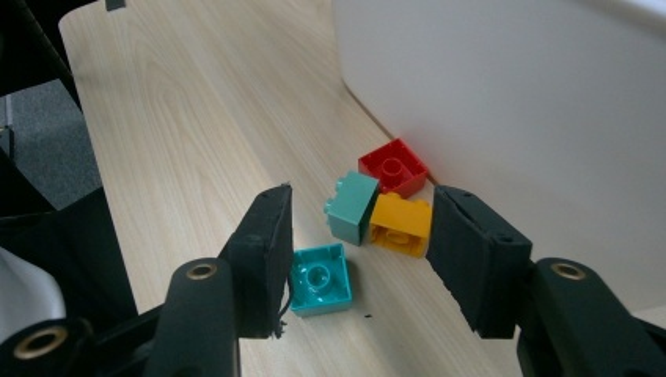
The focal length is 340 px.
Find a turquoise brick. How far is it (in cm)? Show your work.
Location: (318, 278)
Edges: (314, 248), (323, 313)
Apparent size = √((323 - 314)² + (313 - 248)²) = 66 px
Real size ≈ 3.5 cm
Distance = focal length × real size / apparent size = 340 × 3.5 / 66 = 18.0 cm
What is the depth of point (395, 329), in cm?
18.4
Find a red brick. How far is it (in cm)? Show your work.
Location: (395, 167)
Edges: (375, 149), (416, 193)
Apparent size = √((416 - 375)² + (193 - 149)²) = 60 px
Real size ≈ 3.8 cm
Distance = focal length × real size / apparent size = 340 × 3.8 / 60 = 21.5 cm
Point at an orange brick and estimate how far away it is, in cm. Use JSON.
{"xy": [401, 225], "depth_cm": 18.1}
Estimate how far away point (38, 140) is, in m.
1.163
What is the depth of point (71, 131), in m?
1.171
